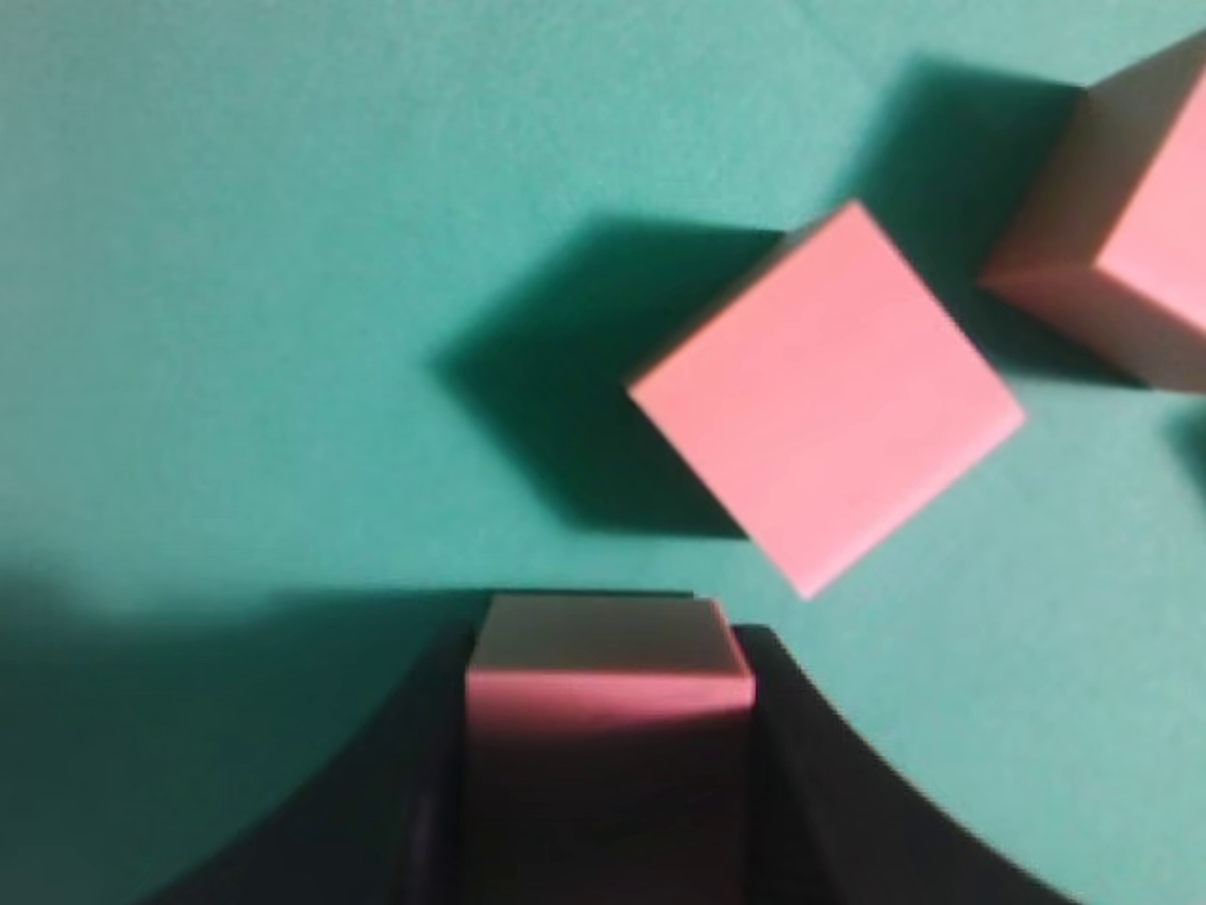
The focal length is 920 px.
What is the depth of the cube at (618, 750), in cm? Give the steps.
True span ≈ 2.9 cm
Edges: (467, 748), (746, 752)
Span in the image = sqrt((746 - 467)^2 + (752 - 748)^2) = 279 px
Depth = focal length * true span / span in the image = 920 * 2.9 / 279 = 9.6 cm
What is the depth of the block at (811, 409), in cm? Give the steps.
True span ≈ 3.0 cm
Edges: (713, 491), (939, 303)
Span in the image = sqrt((939 - 713)^2 + (491 - 303)^2) = 294 px
Depth = focal length * true span / span in the image = 920 * 3.0 / 294 = 9.4 cm
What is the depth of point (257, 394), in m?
0.124
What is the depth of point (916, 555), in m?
0.129
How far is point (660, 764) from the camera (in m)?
0.097
